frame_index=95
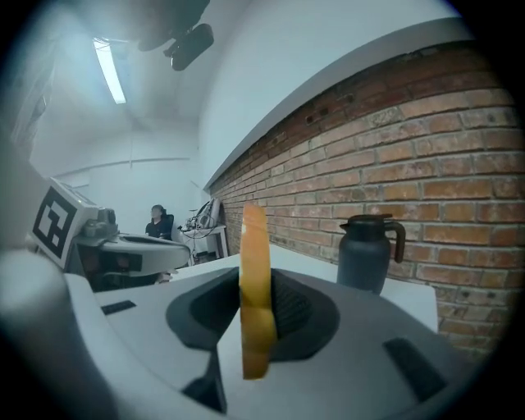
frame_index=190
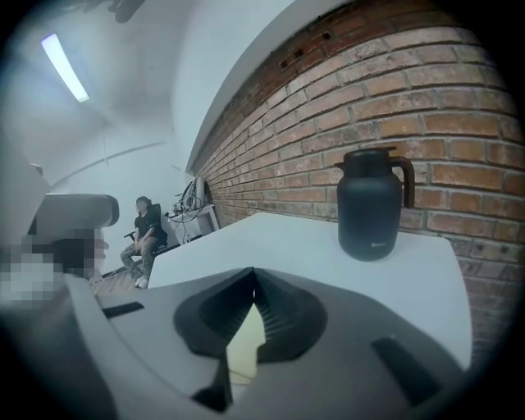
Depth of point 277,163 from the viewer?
Roughly 53.3 cm.

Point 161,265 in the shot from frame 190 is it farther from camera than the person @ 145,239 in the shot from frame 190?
no

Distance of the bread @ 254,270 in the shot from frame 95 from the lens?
It's about 9.5 cm away.

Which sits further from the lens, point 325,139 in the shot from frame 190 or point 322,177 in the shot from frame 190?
That would be point 322,177 in the shot from frame 190.

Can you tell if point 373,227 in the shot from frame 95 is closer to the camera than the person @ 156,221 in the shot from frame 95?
yes

